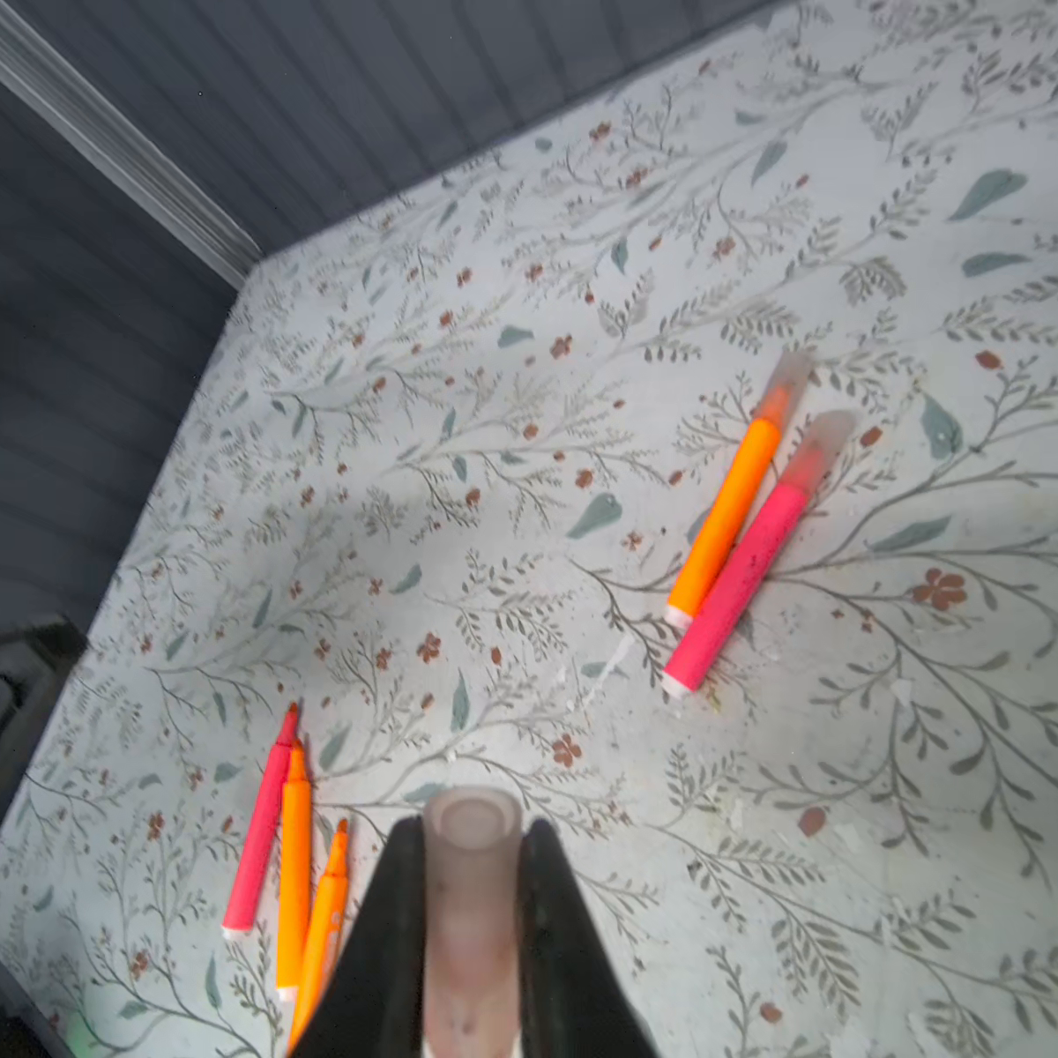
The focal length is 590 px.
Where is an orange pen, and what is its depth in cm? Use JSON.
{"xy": [728, 512], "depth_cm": 26.8}
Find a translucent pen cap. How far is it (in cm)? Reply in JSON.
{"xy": [473, 889], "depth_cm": 8.4}
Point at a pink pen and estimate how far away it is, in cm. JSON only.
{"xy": [741, 578], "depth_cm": 25.1}
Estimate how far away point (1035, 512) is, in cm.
21.5
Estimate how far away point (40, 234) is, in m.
0.639
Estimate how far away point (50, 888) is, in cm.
46.7
